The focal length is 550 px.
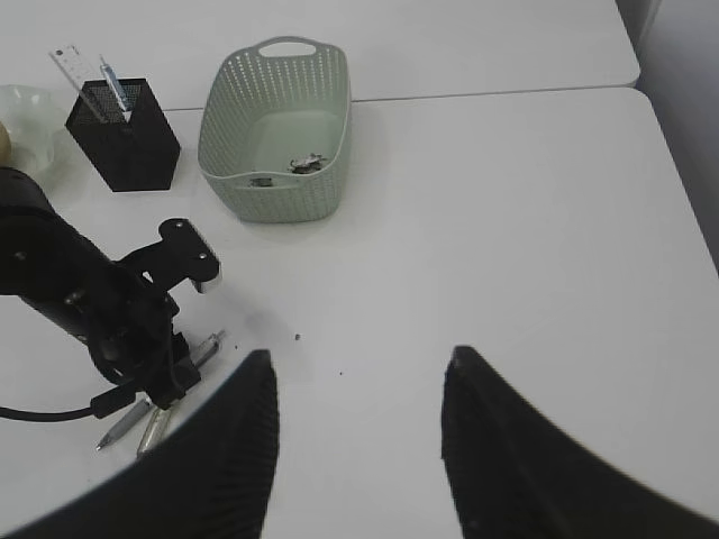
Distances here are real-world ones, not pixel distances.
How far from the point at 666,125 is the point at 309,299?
543 mm

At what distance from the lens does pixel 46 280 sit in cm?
36.2

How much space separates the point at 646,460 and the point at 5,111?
0.837m

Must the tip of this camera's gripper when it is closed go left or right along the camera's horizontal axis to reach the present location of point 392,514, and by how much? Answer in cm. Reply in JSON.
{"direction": "right", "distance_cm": 2.6}

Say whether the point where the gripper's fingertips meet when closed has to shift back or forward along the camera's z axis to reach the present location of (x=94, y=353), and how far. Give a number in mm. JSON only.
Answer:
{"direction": "forward", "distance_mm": 289}

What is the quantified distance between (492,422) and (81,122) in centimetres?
63.0

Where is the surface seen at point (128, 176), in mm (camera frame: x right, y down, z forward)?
(-272, -83, 647)

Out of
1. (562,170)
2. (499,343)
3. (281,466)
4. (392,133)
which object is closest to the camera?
(281,466)

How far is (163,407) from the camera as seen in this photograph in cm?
47.8

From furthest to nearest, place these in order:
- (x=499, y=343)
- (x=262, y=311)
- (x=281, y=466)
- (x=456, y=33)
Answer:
(x=456, y=33), (x=262, y=311), (x=499, y=343), (x=281, y=466)

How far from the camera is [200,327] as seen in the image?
1.828 ft

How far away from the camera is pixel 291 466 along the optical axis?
1.556ft

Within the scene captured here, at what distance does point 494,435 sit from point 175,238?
1.261 feet

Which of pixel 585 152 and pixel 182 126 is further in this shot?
pixel 182 126

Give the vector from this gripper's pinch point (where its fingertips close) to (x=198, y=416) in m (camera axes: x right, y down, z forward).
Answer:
(-0.025, 0.002, -0.031)

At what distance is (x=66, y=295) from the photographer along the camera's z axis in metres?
0.377

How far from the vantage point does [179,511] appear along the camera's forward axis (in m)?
0.065

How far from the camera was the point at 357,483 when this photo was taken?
18.18 inches

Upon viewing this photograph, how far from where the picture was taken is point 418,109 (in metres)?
0.701

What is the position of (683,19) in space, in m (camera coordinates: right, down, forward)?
(0.392, -0.278, 0.677)

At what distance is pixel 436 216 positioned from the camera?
1.987 ft

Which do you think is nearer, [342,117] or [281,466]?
[281,466]

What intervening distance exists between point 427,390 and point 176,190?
382 millimetres

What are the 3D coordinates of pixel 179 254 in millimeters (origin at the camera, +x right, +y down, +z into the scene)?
(-142, 5, 429)

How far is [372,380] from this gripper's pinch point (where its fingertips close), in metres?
0.400

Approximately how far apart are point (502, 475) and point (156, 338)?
398 millimetres

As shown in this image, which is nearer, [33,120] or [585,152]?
[585,152]
